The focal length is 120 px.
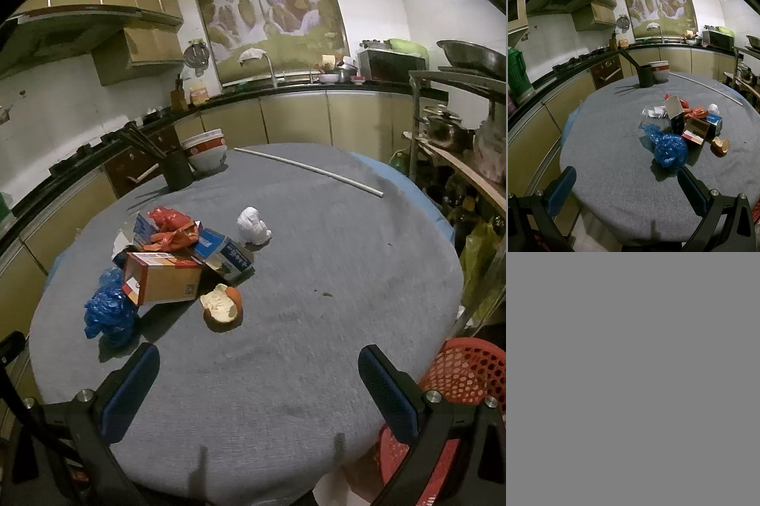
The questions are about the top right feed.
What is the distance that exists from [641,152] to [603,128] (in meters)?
0.160

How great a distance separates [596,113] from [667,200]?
38.6 cm

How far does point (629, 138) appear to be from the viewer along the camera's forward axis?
1.063 ft

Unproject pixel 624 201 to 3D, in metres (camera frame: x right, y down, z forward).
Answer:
(-0.017, 0.144, 0.197)

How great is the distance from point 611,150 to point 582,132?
146mm

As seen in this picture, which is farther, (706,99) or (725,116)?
(706,99)

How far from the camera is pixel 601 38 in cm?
162.8

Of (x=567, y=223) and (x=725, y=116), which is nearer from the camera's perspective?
(x=725, y=116)

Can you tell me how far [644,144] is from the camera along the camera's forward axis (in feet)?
0.990

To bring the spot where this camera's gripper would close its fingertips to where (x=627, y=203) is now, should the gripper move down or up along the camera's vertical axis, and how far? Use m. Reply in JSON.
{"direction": "down", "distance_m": 0.105}

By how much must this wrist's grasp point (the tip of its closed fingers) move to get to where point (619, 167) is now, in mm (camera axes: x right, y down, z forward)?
(-24, 52, 131)

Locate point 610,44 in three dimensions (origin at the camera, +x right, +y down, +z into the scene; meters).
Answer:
(-0.370, -1.438, 1.698)

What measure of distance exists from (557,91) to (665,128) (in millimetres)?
532

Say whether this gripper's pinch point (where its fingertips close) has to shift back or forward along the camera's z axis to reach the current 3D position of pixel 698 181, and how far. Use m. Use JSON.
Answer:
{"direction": "back", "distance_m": 0.052}

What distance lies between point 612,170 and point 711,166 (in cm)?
23.1

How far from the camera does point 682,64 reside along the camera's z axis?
1354mm

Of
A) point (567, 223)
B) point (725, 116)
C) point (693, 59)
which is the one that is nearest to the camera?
point (725, 116)

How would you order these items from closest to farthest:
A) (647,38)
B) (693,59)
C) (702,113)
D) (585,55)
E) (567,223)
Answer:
(702,113) < (567,223) < (585,55) < (693,59) < (647,38)

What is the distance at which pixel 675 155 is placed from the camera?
0.203m

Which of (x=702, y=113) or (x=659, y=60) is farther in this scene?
(x=659, y=60)

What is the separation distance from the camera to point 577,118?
448 millimetres

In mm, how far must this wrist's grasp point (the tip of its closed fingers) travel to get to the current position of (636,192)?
120

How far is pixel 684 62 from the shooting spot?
1324 millimetres

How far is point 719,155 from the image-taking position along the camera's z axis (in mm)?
232

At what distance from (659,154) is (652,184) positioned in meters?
0.065

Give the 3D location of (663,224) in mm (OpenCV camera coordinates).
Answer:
(56, 170, 150)

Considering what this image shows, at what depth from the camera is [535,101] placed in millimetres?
374
